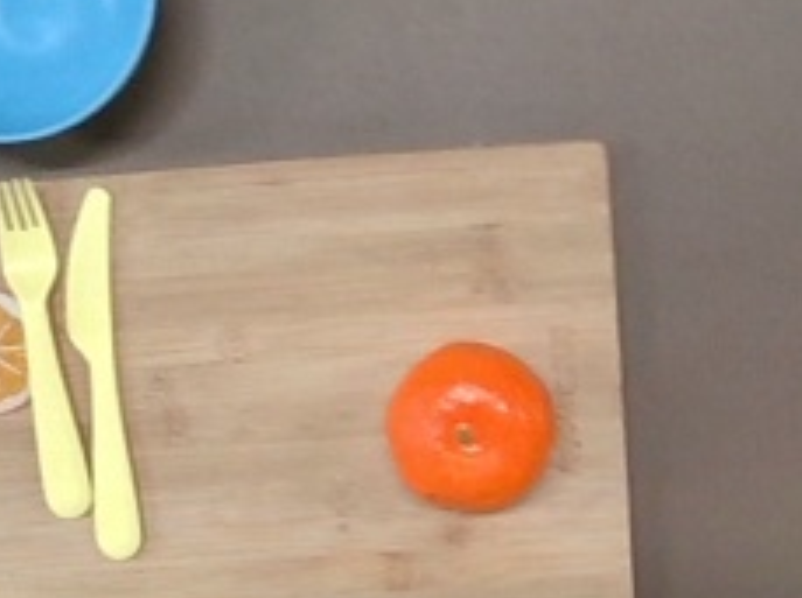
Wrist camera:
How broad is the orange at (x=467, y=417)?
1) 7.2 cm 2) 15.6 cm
1) 7.2 cm
